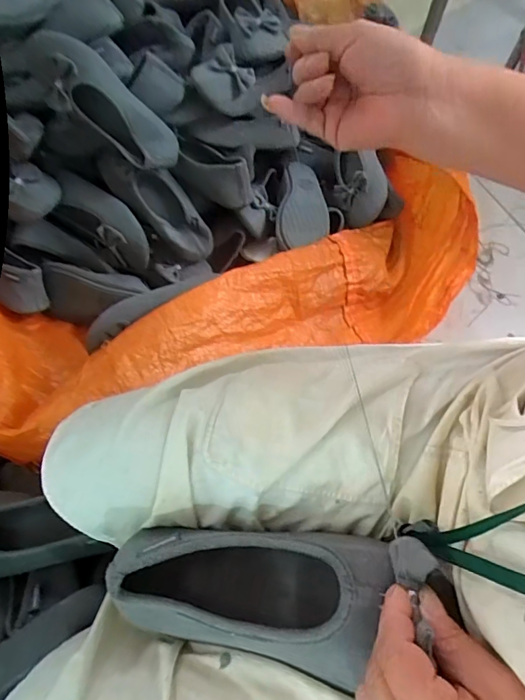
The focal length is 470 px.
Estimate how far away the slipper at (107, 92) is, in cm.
73.9
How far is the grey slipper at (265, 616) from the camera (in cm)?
31.1
